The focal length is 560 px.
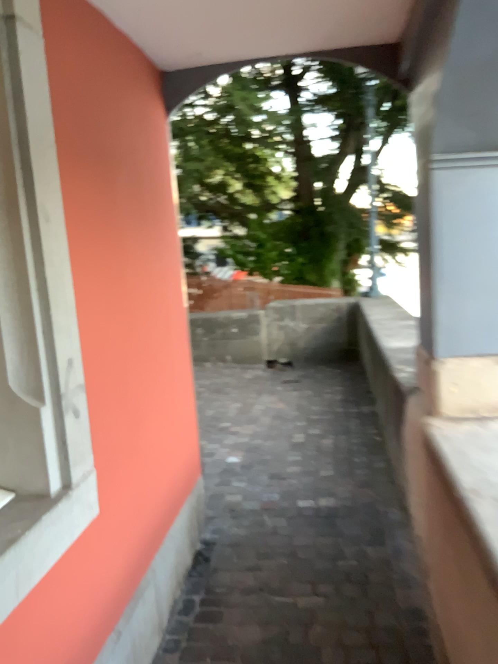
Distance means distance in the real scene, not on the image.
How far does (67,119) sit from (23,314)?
596 millimetres

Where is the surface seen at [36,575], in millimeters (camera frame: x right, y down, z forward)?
(-487, 578, 1287)

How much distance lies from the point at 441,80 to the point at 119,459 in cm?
162

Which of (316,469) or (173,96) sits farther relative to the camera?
(316,469)

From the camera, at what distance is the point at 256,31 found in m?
2.16

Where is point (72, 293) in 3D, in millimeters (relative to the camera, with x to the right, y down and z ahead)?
(-485, -87, 1546)

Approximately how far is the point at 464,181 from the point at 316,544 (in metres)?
1.70

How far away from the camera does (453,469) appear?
160 cm

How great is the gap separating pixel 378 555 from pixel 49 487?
5.24ft

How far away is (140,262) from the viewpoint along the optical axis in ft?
6.91

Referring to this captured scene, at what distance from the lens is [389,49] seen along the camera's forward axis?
2318 millimetres

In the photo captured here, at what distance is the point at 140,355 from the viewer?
2.02 metres

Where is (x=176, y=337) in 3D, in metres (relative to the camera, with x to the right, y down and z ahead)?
(-0.28, 0.05, 2.23)

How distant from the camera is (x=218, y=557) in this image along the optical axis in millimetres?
2523

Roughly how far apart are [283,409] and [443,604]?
3.20 m

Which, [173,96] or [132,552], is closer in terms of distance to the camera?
[132,552]

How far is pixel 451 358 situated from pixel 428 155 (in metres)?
0.77

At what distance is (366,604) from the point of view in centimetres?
213

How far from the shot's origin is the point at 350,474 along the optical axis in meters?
3.35

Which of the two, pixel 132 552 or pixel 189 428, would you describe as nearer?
pixel 132 552

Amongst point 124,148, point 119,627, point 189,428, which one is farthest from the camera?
point 189,428

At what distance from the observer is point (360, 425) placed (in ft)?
14.1

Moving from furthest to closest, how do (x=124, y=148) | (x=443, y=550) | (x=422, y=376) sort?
(x=422, y=376)
(x=124, y=148)
(x=443, y=550)
